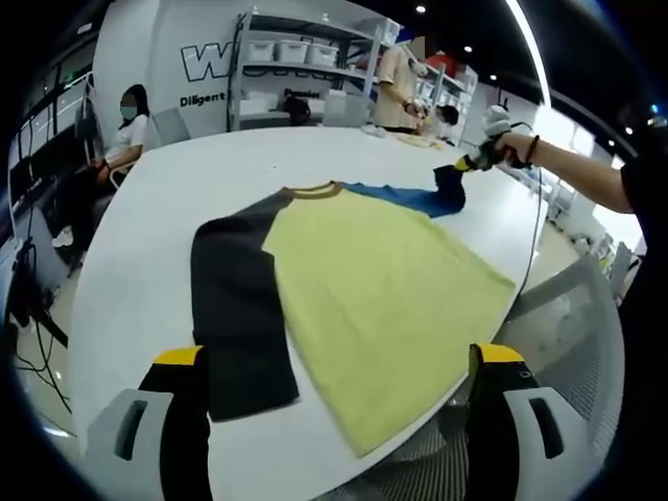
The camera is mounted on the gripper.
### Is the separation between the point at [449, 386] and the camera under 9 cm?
nope

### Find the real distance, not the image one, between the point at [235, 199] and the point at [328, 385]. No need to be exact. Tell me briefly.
I get 36 cm.

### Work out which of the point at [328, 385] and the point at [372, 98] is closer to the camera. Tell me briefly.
It looks like the point at [328, 385] is nearer.

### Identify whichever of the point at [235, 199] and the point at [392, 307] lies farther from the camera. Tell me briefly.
That would be the point at [235, 199].

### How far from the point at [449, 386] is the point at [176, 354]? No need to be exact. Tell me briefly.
They're about 24 cm apart.

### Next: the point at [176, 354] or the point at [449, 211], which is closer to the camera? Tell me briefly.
It's the point at [176, 354].

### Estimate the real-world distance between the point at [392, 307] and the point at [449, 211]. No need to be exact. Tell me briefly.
They're about 35 cm apart.

